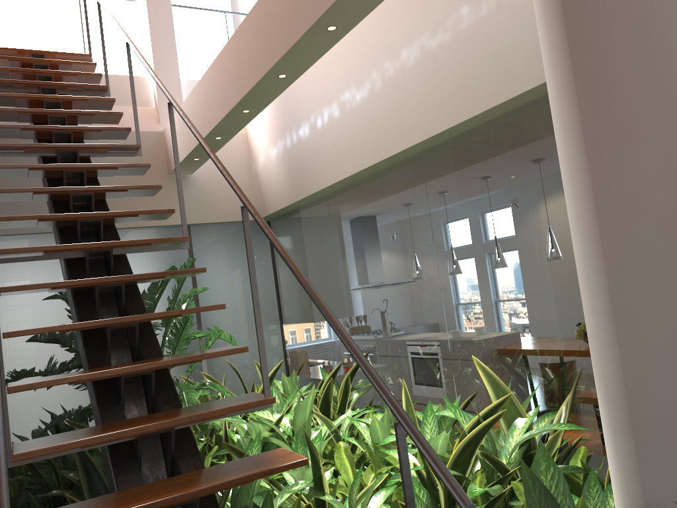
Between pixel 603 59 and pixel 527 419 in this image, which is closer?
pixel 603 59

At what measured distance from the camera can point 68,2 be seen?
6.18 metres

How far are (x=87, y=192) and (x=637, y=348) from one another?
8.25ft

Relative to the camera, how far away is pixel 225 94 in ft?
12.0

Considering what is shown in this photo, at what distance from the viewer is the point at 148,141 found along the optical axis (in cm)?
502

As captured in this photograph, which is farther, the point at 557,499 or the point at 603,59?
the point at 557,499

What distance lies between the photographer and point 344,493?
8.30 ft

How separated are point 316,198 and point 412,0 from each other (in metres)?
1.80

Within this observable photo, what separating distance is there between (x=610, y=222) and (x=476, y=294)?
184cm

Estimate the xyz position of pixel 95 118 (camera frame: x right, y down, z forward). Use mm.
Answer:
(-1563, -874, 3772)

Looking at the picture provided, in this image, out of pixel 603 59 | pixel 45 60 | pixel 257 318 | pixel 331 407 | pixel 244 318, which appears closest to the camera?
pixel 603 59

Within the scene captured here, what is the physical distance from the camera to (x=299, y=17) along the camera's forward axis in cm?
273

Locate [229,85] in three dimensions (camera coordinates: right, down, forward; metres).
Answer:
(-0.67, -1.04, 3.61)

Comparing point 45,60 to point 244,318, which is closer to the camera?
point 45,60

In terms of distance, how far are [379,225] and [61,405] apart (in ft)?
8.64

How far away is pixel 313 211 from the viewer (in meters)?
4.75

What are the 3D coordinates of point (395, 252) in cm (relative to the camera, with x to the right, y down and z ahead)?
(37, -1, 380)

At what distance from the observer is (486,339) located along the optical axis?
10.3ft

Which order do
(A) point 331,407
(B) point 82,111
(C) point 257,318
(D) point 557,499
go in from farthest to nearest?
(B) point 82,111 > (A) point 331,407 > (C) point 257,318 > (D) point 557,499

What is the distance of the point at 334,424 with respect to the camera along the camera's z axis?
309 cm

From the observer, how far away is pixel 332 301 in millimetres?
4593

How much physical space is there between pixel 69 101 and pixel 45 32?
108 inches

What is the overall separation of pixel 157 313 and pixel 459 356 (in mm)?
1825
